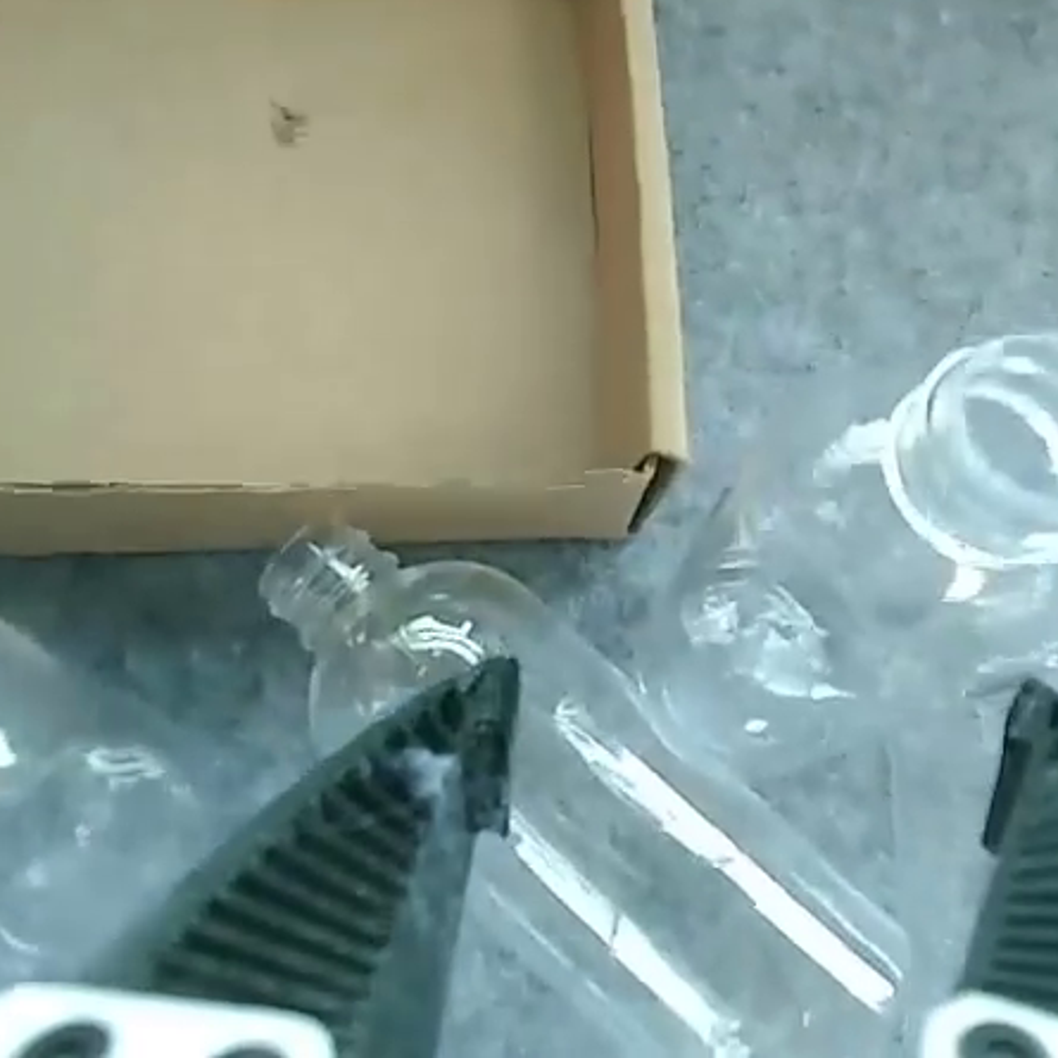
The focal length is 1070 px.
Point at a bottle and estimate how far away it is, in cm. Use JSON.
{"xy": [650, 892], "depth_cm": 18.2}
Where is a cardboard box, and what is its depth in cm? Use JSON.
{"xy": [248, 227], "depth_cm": 21.7}
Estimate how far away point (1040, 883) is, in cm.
9.2
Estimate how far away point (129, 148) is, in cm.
22.0
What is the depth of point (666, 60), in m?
0.244
